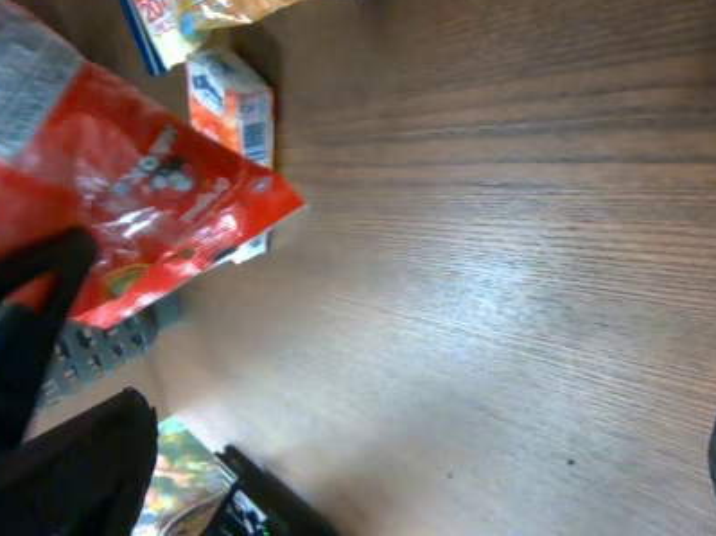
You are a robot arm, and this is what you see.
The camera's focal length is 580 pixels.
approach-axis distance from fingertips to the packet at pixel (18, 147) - 107mm
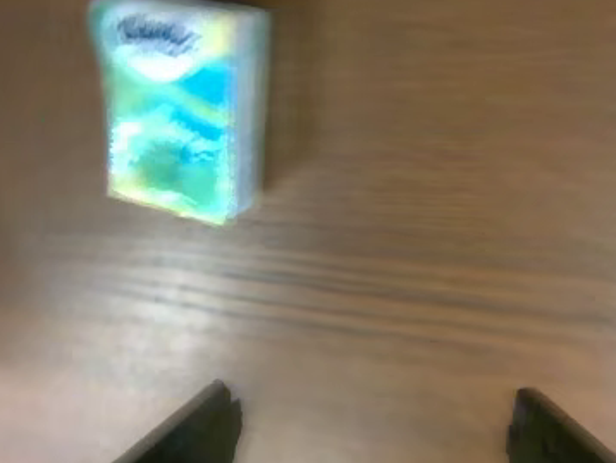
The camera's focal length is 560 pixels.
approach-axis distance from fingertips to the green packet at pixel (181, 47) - 109mm
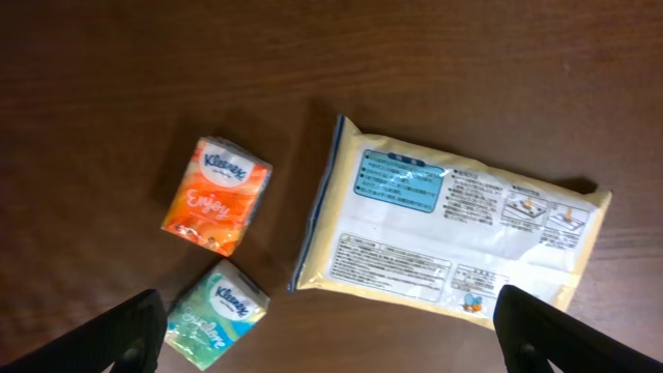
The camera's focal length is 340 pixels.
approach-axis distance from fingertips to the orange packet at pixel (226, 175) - 142mm
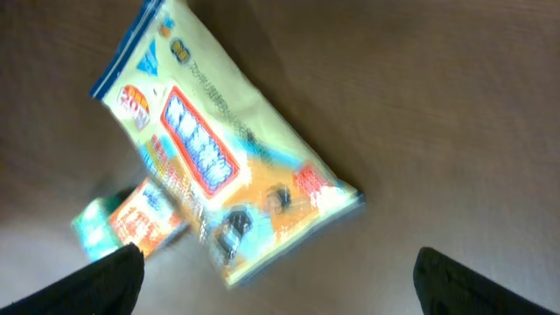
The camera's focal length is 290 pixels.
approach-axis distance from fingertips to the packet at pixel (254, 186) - 107mm
